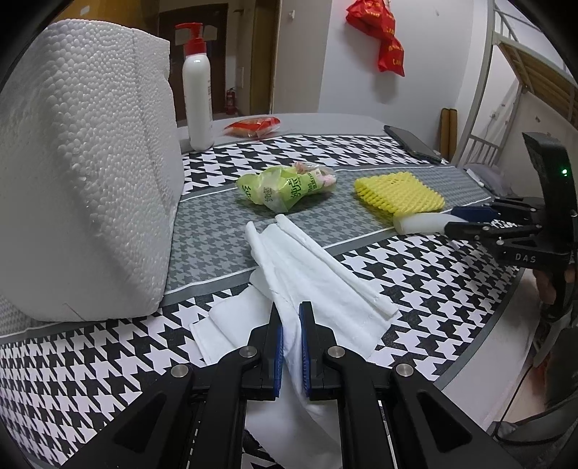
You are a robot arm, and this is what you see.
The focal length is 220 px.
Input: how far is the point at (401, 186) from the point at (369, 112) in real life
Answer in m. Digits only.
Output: 1.441
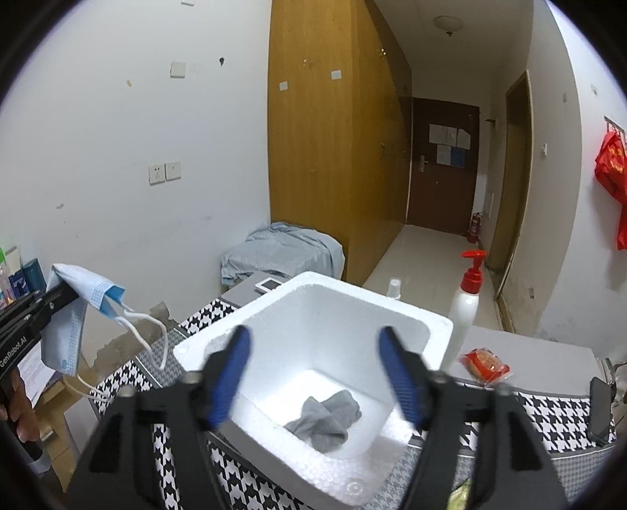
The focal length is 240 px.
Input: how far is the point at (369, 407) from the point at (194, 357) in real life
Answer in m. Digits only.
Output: 0.217
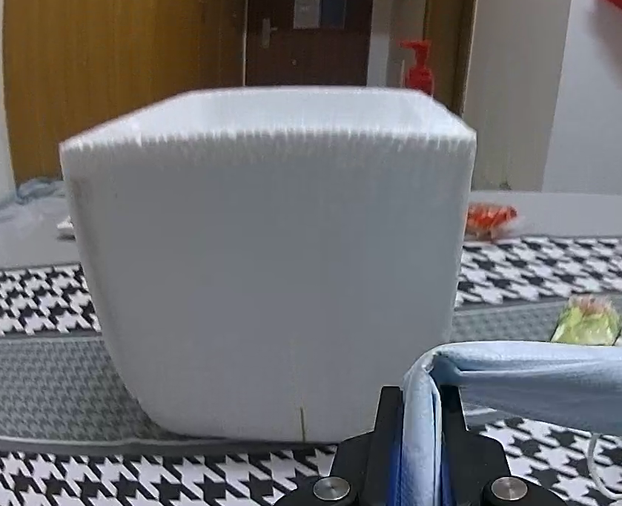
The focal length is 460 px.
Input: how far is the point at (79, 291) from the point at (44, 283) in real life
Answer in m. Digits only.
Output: 0.055
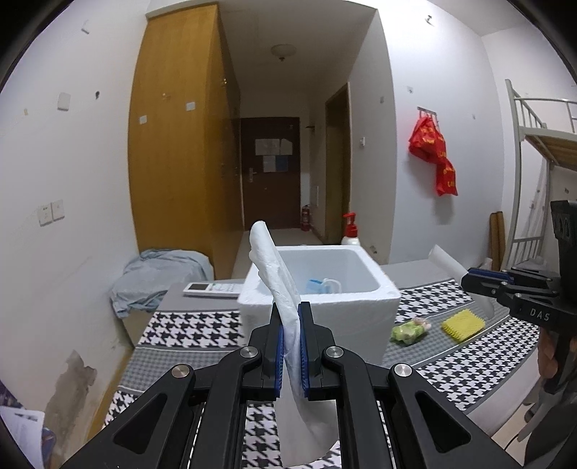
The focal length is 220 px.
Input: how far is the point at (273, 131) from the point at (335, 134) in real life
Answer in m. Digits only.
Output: 1.383
